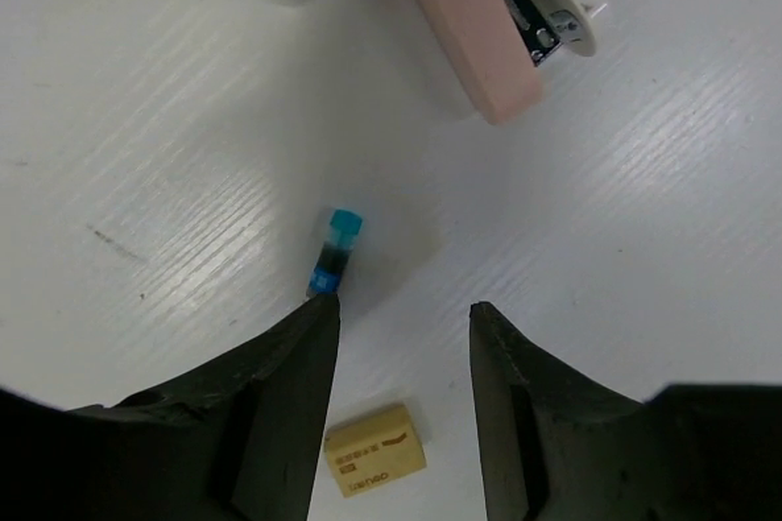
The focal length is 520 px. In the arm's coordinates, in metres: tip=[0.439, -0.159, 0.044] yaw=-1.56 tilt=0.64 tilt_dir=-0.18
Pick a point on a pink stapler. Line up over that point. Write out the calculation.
Pink stapler: pixel (478, 28)
Going straight down, the gripper lands at: (392, 278)
Error right in the picture ≈ 0.021 m
Error up in the picture ≈ 0.077 m
Picture right, in the arm's axes = (cos(yaw), sin(yaw)) = (cos(-1.56), sin(-1.56)) = (0.011, -1.000)
Picture up, in the arm's axes = (-sin(yaw), cos(yaw)) = (1.000, 0.011)
Move = error right × picture right + error up × picture up = 0.021 × (0.011, -1.000) + 0.077 × (1.000, 0.011) = (0.077, -0.020) m
Goal = tip + move = (0.439, -0.159) + (0.077, -0.020) = (0.516, -0.179) m
Distance to move = √(0.077² + (-0.020)²) = 0.080 m
Lined up before moving (within 0.02 m)? 0.080 ≥ 0.02, so no
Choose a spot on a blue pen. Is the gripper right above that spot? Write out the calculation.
Blue pen: pixel (334, 251)
Going straight down, the gripper lands at: (392, 278)
Error right in the picture ≈ -0.019 m
Error up in the picture ≈ 0.011 m
Picture right, in the arm's axes = (cos(yaw), sin(yaw)) = (cos(-1.56), sin(-1.56)) = (0.011, -1.000)
Picture up, in the arm's axes = (-sin(yaw), cos(yaw)) = (1.000, 0.011)
Move = error right × picture right + error up × picture up = -0.019 × (0.011, -1.000) + 0.011 × (1.000, 0.011) = (0.011, 0.019) m
Goal = tip + move = (0.439, -0.159) + (0.011, 0.019) = (0.450, -0.140) m
Distance to move = √(0.011² + 0.019²) = 0.022 m
Lined up (within 0.02 m)? 0.022 ≥ 0.02, so no
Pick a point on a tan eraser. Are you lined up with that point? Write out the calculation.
Tan eraser: pixel (376, 447)
Going straight down, the gripper lands at: (392, 278)
Error right in the picture ≈ -0.008 m
Error up in the picture ≈ -0.060 m
Picture right, in the arm's axes = (cos(yaw), sin(yaw)) = (cos(-1.56), sin(-1.56)) = (0.011, -1.000)
Picture up, in the arm's axes = (-sin(yaw), cos(yaw)) = (1.000, 0.011)
Move = error right × picture right + error up × picture up = -0.008 × (0.011, -1.000) + (-0.060) × (1.000, 0.011) = (-0.060, 0.007) m
Goal = tip + move = (0.439, -0.159) + (-0.060, 0.007) = (0.379, -0.152) m
Distance to move = √((-0.060)² + 0.007²) = 0.060 m
Lined up (within 0.02 m)? 0.060 ≥ 0.02, so no
